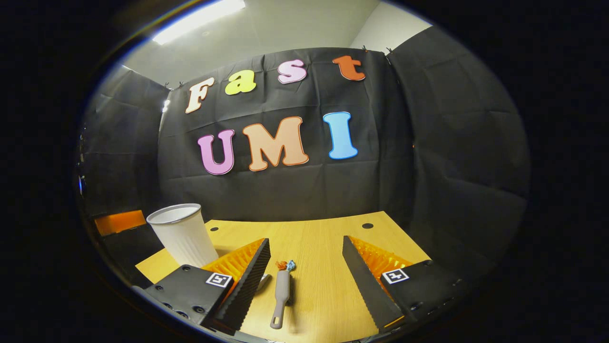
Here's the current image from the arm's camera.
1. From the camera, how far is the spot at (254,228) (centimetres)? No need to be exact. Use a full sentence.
Relative to the camera, the spot at (254,228) sits at a depth of 67 centimetres.
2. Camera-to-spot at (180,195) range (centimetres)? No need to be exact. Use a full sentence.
The depth of the spot at (180,195) is 76 centimetres.
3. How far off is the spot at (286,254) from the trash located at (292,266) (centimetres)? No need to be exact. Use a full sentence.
The estimated distance from the spot at (286,254) to the trash located at (292,266) is 9 centimetres.
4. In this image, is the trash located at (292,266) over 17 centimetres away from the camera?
Yep.
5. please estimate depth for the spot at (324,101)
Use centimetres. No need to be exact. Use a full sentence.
The depth of the spot at (324,101) is 58 centimetres.
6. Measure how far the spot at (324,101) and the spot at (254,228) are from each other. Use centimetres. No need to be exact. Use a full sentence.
The distance from the spot at (324,101) to the spot at (254,228) is 71 centimetres.
